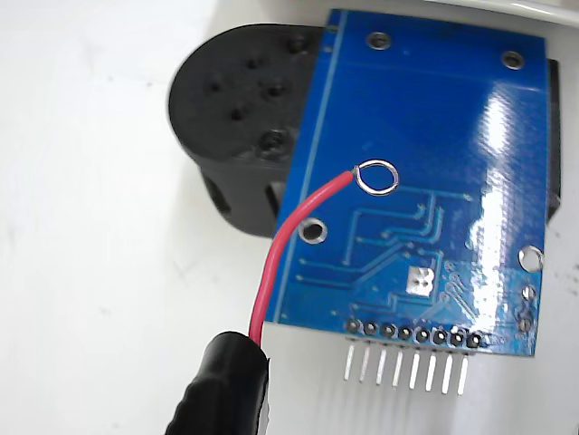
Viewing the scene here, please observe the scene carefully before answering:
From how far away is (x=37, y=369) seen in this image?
26.7 centimetres

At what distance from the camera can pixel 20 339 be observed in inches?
10.78

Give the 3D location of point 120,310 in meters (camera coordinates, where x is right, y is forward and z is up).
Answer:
(-0.085, 0.273, -0.041)

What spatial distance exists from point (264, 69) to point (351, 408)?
0.14 metres

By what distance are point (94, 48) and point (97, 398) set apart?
20.1 cm

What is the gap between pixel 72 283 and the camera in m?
0.28

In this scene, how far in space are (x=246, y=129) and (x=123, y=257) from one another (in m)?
0.10

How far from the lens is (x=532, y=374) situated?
0.777 feet

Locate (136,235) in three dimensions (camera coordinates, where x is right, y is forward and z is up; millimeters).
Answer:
(-80, 286, -7)

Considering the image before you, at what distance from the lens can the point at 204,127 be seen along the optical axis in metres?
0.22

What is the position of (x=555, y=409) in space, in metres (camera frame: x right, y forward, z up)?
(0.104, 0.229, -0.079)

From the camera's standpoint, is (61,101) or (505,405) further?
(61,101)

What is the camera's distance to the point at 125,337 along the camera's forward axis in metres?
0.27

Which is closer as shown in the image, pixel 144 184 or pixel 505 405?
pixel 505 405

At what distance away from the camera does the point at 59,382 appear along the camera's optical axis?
0.863 feet

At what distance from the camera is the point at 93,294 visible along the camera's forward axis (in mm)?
277

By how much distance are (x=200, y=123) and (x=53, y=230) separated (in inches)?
4.80

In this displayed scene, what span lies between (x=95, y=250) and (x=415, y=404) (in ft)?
0.54

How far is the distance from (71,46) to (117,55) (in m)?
0.04

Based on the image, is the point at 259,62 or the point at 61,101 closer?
the point at 259,62

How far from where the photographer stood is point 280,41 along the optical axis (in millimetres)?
235
